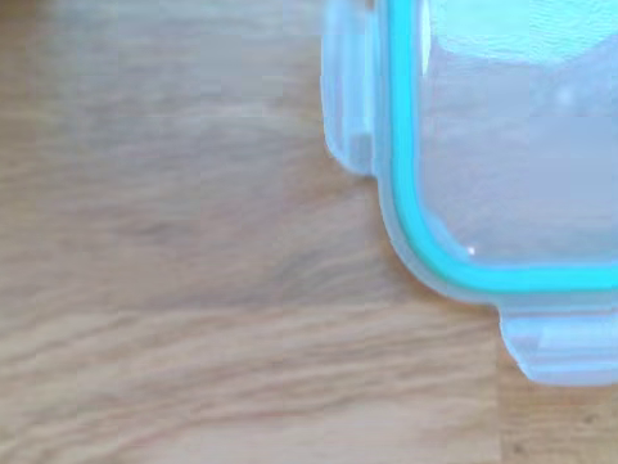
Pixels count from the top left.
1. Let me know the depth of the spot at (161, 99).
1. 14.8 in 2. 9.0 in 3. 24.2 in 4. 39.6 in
2.
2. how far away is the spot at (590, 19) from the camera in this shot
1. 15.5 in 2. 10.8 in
2.
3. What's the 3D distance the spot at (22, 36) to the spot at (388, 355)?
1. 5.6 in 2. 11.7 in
1.
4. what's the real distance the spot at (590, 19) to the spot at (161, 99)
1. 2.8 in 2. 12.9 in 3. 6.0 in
3.
